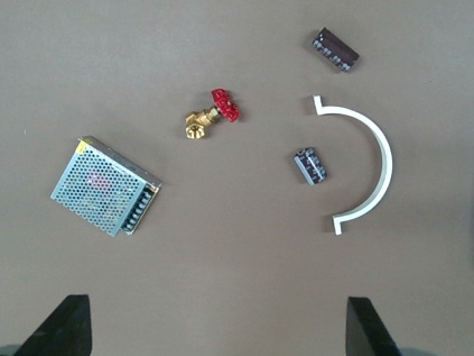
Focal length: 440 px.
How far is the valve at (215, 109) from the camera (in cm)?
62.1
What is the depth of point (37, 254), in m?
0.674
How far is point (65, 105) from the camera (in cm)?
63.4
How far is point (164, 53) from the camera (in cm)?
61.3
